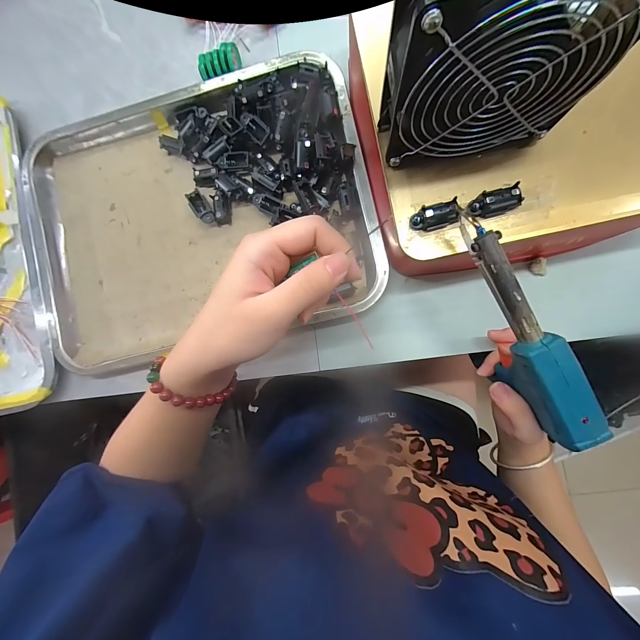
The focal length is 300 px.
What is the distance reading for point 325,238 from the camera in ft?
0.579

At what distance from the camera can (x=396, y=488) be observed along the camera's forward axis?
20.4 centimetres

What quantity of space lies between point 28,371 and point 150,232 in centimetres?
20.6

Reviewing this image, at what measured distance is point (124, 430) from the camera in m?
0.255

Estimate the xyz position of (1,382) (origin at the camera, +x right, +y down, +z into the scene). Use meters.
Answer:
(-0.358, 0.070, 0.341)

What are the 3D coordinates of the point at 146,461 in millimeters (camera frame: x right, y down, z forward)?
(-148, 120, 257)

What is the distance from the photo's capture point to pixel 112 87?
345 mm

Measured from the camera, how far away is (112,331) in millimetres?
329

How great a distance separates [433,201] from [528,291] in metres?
0.141

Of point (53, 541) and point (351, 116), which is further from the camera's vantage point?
point (351, 116)

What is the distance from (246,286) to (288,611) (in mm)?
161

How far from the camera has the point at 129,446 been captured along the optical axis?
0.253 metres

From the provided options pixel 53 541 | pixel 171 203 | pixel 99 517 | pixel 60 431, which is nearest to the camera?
pixel 53 541

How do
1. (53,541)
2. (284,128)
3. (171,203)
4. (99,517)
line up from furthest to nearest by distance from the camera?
(171,203), (284,128), (99,517), (53,541)

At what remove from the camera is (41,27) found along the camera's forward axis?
13.89 inches

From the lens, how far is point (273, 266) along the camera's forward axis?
17.6 centimetres

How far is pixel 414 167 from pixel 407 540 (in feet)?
0.844

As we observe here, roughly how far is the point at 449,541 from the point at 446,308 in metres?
0.183

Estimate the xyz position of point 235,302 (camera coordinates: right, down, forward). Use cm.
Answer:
(-4.8, -1.0, 17.2)

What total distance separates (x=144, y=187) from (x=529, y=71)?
34.9 centimetres

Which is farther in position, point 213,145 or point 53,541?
point 213,145

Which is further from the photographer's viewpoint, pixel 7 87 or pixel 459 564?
pixel 7 87

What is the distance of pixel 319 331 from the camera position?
309 millimetres
